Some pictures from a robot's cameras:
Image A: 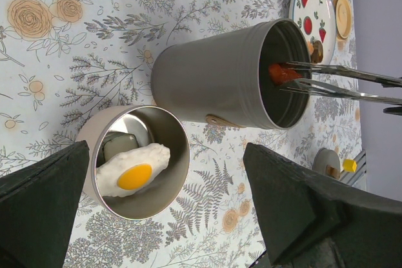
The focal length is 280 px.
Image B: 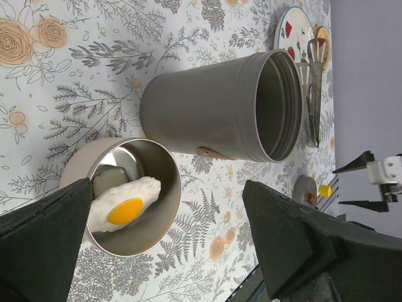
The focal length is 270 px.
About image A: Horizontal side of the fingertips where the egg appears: left
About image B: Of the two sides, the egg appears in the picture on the left.
